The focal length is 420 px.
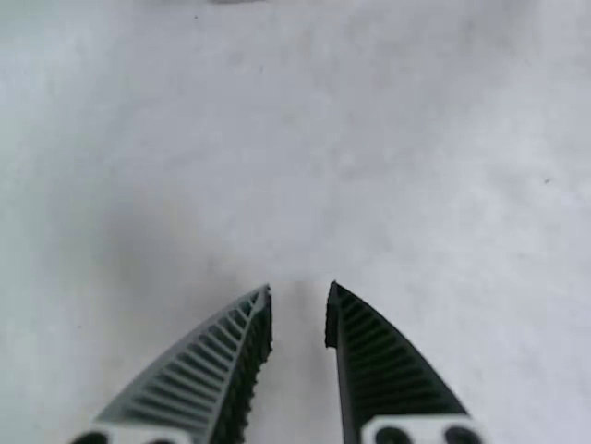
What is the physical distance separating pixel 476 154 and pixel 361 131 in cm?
4.2

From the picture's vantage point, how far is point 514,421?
0.137m

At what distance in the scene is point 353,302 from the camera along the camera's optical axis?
108 millimetres

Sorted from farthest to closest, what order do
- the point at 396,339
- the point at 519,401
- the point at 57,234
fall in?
the point at 57,234 → the point at 519,401 → the point at 396,339

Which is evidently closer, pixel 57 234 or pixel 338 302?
pixel 338 302

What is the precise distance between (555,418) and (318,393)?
3.11 inches

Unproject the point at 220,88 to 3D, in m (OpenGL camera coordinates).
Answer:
(-0.033, 0.058, -0.180)

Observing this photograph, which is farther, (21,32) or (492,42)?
(21,32)

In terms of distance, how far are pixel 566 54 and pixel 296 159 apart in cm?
10.2

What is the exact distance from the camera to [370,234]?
158mm

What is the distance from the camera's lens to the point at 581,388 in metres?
0.132

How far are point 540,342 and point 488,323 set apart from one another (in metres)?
0.017

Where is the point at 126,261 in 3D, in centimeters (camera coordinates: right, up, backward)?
(-7.7, -1.7, -19.0)

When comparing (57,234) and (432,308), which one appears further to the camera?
(57,234)

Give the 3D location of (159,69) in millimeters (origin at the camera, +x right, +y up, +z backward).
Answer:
(-63, 70, -191)

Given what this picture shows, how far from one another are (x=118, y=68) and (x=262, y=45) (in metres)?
0.074

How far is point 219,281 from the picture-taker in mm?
175

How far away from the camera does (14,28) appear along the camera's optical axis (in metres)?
0.221

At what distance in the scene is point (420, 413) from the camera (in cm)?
7.2

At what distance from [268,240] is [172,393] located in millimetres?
86

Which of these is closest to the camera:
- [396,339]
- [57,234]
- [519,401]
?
[396,339]

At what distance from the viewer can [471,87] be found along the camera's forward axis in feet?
0.498

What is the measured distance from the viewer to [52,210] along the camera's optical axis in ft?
0.672
